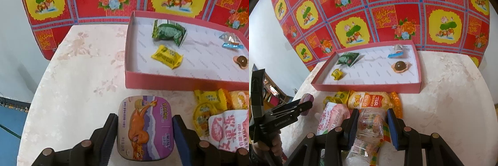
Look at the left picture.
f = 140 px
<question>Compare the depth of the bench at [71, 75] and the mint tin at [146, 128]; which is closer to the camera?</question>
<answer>The mint tin</answer>
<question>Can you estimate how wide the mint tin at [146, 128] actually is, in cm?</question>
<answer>4.5 centimeters</answer>
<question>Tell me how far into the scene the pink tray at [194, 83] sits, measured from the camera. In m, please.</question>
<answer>0.168 meters</answer>
